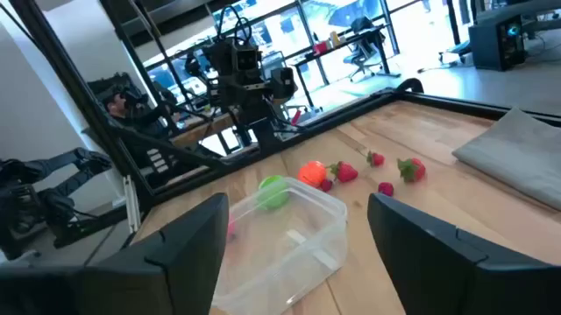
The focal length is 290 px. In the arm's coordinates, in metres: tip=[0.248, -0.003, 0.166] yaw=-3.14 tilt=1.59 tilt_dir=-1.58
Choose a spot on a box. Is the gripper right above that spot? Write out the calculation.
Box: pixel (275, 281)
Going straight down, the gripper lands: below the picture
Gap right in the picture ~ -0.069 m
Gap up in the picture ~ 0.119 m
Picture right, in the arm's axes = (cos(yaw), sin(yaw)) = (cos(-3.14), sin(-3.14)) = (-1.000, -0.002)
Picture up, in the arm's axes = (-sin(yaw), cos(yaw)) = (0.002, -1.000)
Move = gap right * picture right + gap up * picture up = -0.069 * (-1.000, -0.002) + 0.119 * (0.002, -1.000) = (0.069, -0.119) m
New position = tip + move = (0.248, -0.003) + (0.069, -0.119) = (0.317, -0.122) m
Distance to move = sqrt(0.069**2 + (-0.119)**2) = 0.138 m
Lined up (within 0.02 m)? 0.138 >= 0.02, so no
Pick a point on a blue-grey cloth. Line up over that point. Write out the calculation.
Blue-grey cloth: pixel (514, 152)
Going straight down, the gripper lands: below the picture
Gap right in the picture ~ 0.242 m
Gap up in the picture ~ 0.243 m
Picture right, in the arm's axes = (cos(yaw), sin(yaw)) = (cos(-3.14), sin(-3.14)) = (-1.000, -0.002)
Picture up, in the arm's axes = (-sin(yaw), cos(yaw)) = (0.002, -1.000)
Move = gap right * picture right + gap up * picture up = 0.242 * (-1.000, -0.002) + 0.243 * (0.002, -1.000) = (-0.242, -0.243) m
New position = tip + move = (0.248, -0.003) + (-0.242, -0.243) = (0.006, -0.246) m
Distance to move = sqrt((-0.242)**2 + (-0.243)**2) = 0.343 m
Lined up to begin with (within 0.02 m)? 0.343 >= 0.02, so no
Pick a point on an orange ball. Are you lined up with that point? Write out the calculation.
Orange ball: pixel (312, 174)
Going straight down, the gripper lands: below the picture
Gap right in the picture ~ -0.011 m
Gap up in the picture ~ 0.368 m
Picture right, in the arm's axes = (cos(yaw), sin(yaw)) = (cos(-3.14), sin(-3.14)) = (-1.000, -0.002)
Picture up, in the arm's axes = (-sin(yaw), cos(yaw)) = (0.002, -1.000)
Move = gap right * picture right + gap up * picture up = -0.011 * (-1.000, -0.002) + 0.368 * (0.002, -1.000) = (0.012, -0.368) m
New position = tip + move = (0.248, -0.003) + (0.012, -0.368) = (0.260, -0.371) m
Distance to move = sqrt(0.012**2 + (-0.368)**2) = 0.368 m
Lined up (within 0.02 m)? 0.368 >= 0.02, so no
